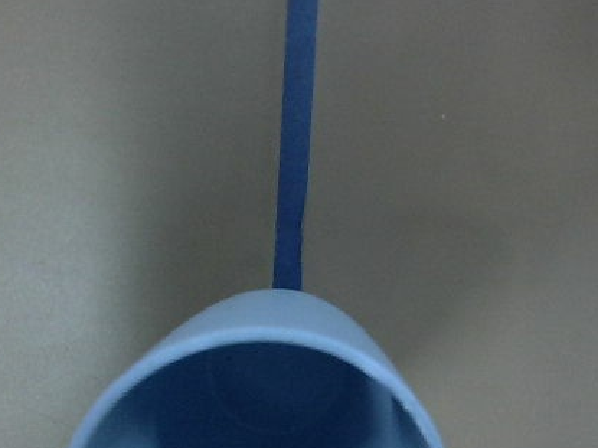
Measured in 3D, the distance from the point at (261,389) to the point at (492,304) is 0.08m.
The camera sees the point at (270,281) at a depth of 0.23m.
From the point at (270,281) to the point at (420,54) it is 0.09m.
